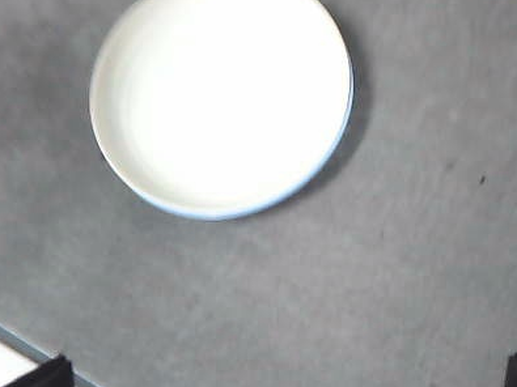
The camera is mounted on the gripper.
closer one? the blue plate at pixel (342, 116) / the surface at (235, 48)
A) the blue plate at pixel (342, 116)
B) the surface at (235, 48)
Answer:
A
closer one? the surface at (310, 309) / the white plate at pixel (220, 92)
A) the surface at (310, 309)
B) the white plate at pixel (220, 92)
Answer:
A
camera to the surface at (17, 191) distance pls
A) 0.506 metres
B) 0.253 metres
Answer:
A
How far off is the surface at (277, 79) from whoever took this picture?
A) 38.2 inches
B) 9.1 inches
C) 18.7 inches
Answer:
C
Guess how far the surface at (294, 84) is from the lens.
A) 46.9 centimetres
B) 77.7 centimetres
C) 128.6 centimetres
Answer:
A
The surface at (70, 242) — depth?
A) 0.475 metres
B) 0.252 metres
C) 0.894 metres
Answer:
A
